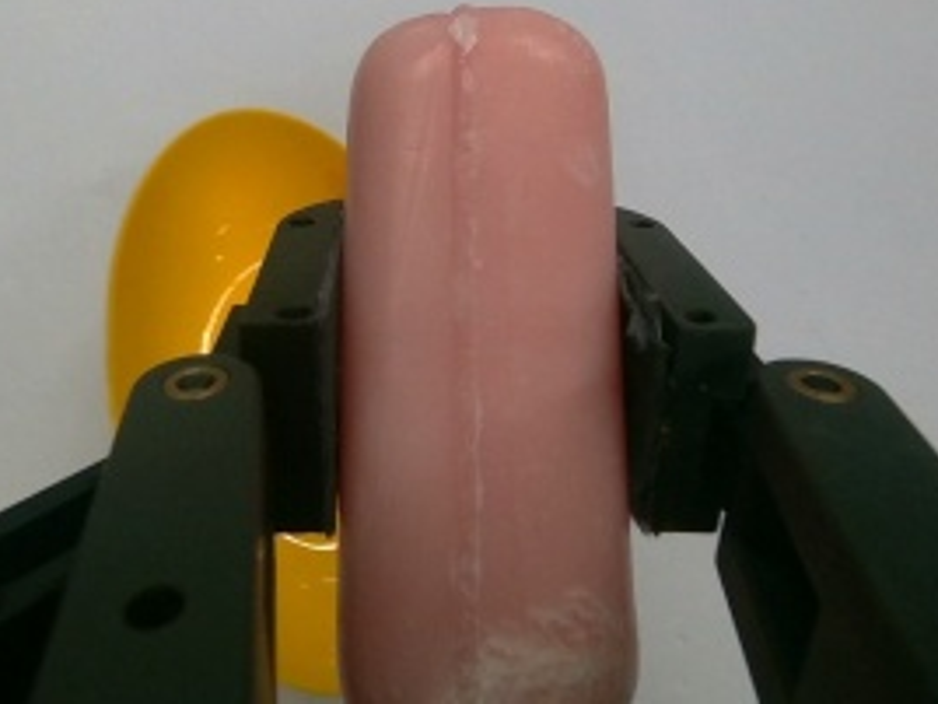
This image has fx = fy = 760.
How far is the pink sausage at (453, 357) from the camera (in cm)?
7.8
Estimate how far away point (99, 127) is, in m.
0.243
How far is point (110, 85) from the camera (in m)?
0.250
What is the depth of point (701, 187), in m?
0.239
